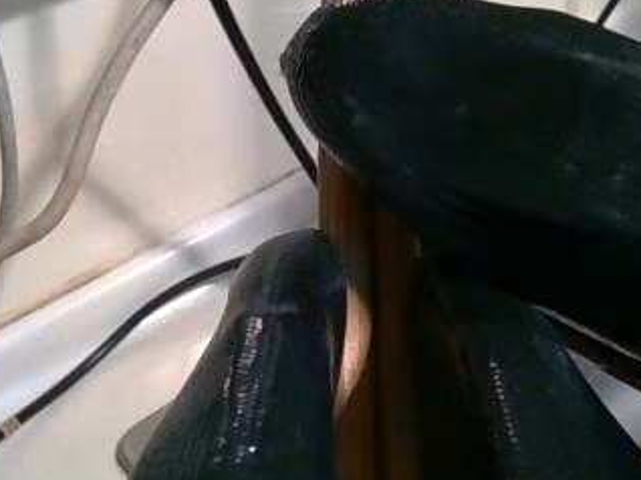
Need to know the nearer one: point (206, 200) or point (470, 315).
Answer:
Point (470, 315)
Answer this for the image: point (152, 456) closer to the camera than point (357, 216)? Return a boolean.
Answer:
True
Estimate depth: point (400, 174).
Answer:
8.8 cm
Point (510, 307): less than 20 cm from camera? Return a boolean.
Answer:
True
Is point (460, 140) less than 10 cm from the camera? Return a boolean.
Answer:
True
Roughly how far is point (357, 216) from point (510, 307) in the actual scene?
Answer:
2.8 cm
